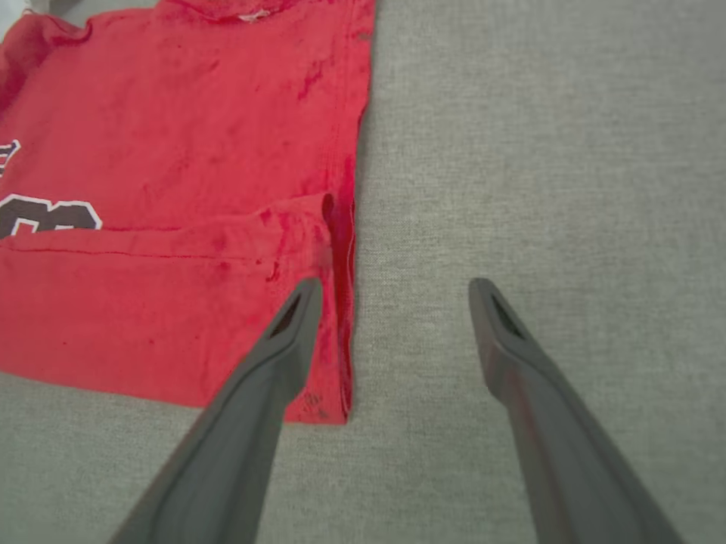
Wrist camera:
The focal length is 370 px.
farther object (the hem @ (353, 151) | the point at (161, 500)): The hem @ (353, 151)
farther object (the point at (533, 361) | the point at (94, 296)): The point at (94, 296)
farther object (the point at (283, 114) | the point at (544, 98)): The point at (283, 114)
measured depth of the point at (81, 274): 0.197 m
